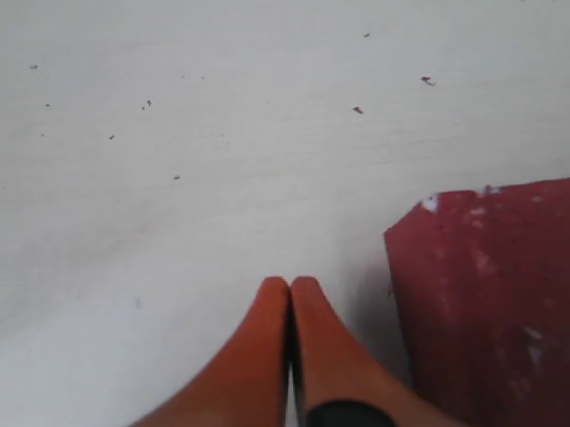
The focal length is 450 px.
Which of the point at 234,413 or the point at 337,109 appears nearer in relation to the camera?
the point at 234,413

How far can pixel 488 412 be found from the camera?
0.115 meters

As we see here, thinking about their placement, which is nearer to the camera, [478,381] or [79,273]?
[478,381]

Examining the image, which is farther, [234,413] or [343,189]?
[343,189]

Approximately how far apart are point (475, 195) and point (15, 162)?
0.549 feet

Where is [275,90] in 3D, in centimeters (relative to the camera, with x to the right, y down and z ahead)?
(-0.4, -5.3, 19.1)

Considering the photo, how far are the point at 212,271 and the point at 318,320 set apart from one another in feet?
0.277

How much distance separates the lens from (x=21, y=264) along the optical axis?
16.8 cm

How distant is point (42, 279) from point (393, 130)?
148 millimetres

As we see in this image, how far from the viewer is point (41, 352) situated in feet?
0.526

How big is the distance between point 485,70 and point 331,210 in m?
0.096

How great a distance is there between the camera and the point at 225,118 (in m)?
0.186

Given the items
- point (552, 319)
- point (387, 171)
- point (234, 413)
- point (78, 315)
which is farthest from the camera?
point (387, 171)

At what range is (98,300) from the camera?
0.165 metres

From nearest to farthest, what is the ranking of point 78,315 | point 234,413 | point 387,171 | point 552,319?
point 234,413 → point 552,319 → point 78,315 → point 387,171

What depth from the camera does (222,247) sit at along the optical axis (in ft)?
0.565

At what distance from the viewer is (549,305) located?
0.389ft

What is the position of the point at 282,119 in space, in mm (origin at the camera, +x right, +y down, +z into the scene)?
(-1, -40, 187)

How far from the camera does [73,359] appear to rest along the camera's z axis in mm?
160

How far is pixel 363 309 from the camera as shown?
16.9 centimetres

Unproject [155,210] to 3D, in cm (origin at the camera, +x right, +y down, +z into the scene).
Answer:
(-5.0, -0.1, 17.5)

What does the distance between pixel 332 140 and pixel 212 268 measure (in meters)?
0.071

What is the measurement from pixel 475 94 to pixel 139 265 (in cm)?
15.6
